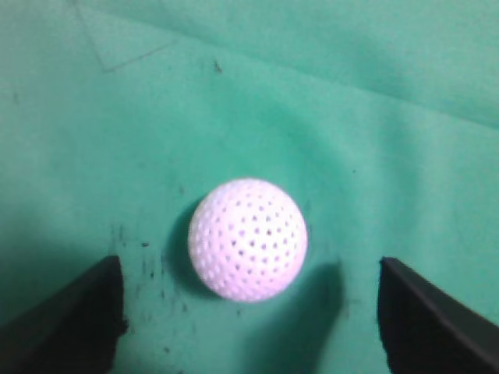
> 2 cm of clearance, enough for the ball? (yes/no)
no
> Please tell me the depth of the ball as seen from the camera. Report lengths in cm. Use a full sentence.
The image puts the ball at a depth of 11.8 cm.
